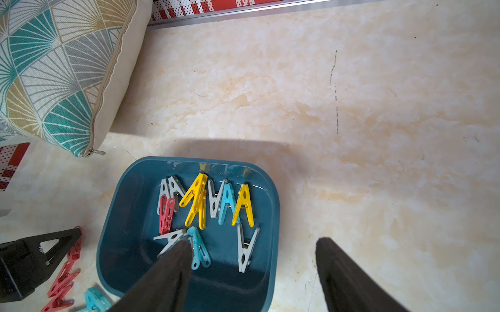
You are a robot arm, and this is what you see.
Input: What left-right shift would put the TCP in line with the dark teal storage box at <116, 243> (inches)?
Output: left 7.7
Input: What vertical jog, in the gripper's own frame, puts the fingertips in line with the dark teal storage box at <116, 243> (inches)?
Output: down 5.2
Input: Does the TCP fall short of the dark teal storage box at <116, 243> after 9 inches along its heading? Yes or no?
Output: no
